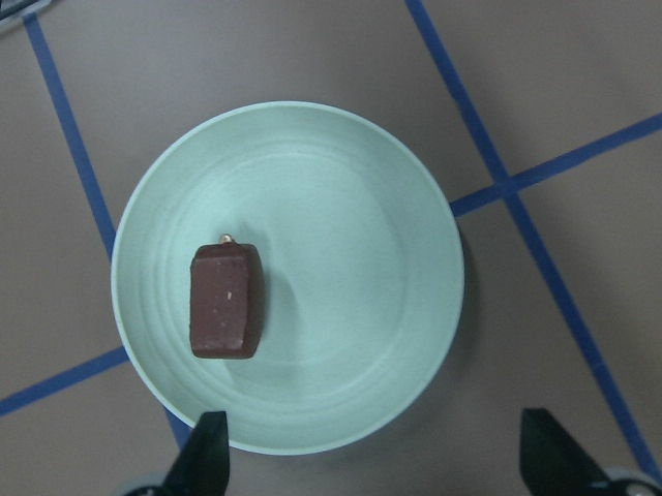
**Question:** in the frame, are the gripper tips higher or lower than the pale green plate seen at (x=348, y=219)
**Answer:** The gripper tips are lower in the frame.

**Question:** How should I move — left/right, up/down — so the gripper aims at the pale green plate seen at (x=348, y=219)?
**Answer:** Correction is 0 cm to the left and 6 cm up.

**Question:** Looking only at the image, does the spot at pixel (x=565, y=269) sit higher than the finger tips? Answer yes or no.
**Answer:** Yes.

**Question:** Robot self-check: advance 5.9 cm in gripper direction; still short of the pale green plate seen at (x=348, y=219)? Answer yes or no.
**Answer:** yes

